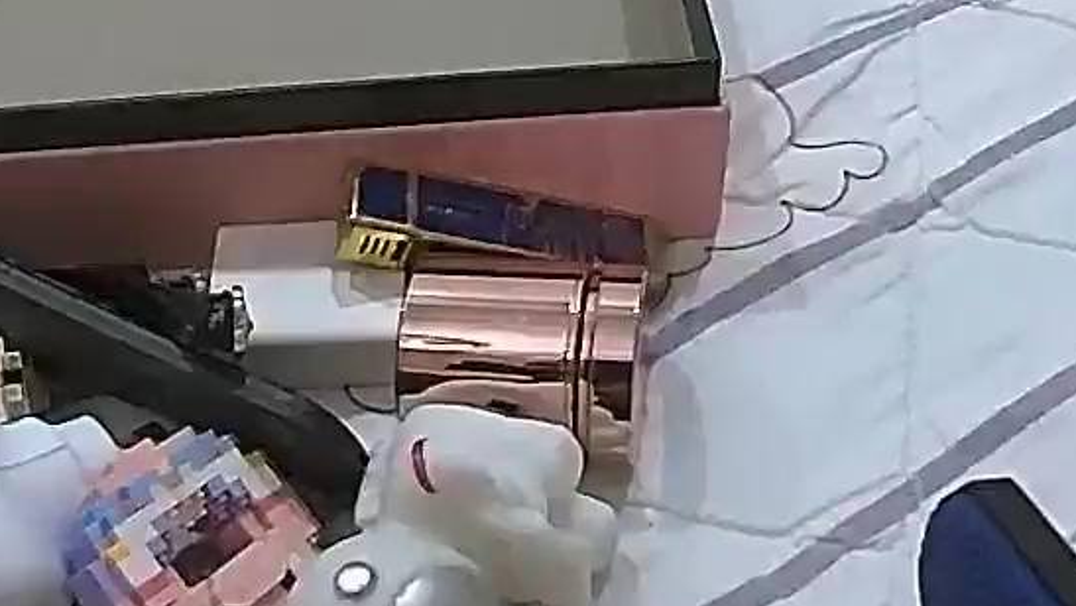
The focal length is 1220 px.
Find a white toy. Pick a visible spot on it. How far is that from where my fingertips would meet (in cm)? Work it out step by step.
Where the fingertips would meet: pixel (417, 479), depth ~ 12.9 cm
White toy: pixel (488, 481), depth ~ 22.2 cm
Ahead = object depth - fingertip depth = 22.2 - 12.9 = 9.3 cm
Right of the fingertips ~ 1.4 cm
Down from the fingertips ~ 2.7 cm
Distance = sqrt(ahead**2 + right**2 + down**2) = sqrt(9.3**2 + 1.4**2 + 2.7**2) = 9.8 cm
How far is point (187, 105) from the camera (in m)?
0.290
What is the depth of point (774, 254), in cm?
30.7
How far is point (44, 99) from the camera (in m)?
0.378
